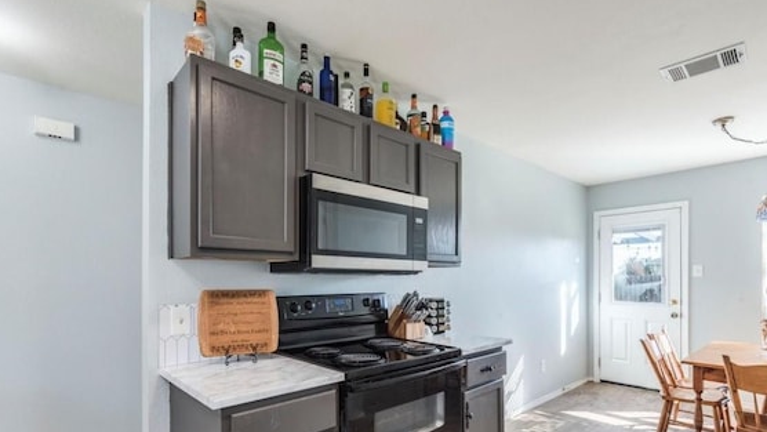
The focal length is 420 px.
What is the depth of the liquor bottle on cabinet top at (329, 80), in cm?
209.2
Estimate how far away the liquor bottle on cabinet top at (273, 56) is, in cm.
185.4
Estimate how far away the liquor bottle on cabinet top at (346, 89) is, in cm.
217.6
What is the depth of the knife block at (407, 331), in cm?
249.2
